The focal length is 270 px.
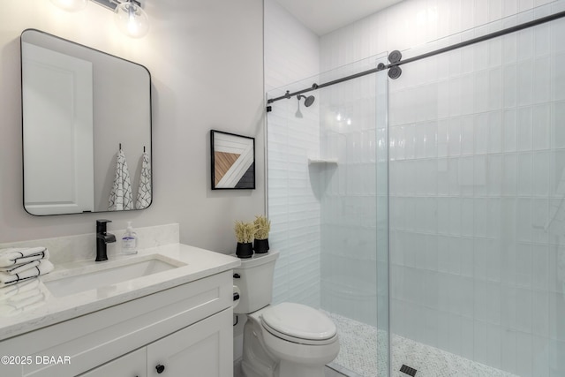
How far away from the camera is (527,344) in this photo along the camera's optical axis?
1.59m

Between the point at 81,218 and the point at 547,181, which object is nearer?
the point at 81,218

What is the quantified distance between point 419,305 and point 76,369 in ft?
6.57

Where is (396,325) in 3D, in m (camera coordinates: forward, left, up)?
(1.95, -0.82, -0.99)

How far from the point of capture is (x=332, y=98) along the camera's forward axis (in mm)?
2066

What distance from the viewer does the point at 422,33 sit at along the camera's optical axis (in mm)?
2135

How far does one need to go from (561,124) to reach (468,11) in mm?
1064

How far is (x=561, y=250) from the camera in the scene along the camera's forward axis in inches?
55.9

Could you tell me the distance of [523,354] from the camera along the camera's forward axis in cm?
162

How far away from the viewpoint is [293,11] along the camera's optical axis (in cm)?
236

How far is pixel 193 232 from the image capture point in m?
1.64

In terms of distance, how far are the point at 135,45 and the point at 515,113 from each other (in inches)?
86.0

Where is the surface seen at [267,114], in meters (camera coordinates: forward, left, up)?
(2.15, 0.12, 0.59)

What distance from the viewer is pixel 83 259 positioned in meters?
1.20

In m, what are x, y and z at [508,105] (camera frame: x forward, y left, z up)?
(1.65, -1.37, 0.51)

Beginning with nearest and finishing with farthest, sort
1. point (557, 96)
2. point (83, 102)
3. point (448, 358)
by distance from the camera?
point (83, 102), point (557, 96), point (448, 358)

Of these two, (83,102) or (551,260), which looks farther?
(551,260)

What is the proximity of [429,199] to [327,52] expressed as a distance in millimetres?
1741

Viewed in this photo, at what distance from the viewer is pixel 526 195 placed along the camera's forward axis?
5.07ft

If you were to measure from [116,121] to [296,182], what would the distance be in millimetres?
1333

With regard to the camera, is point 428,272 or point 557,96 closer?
point 557,96

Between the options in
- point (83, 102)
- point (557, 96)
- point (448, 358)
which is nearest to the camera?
point (83, 102)

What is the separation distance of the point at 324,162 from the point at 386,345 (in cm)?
131
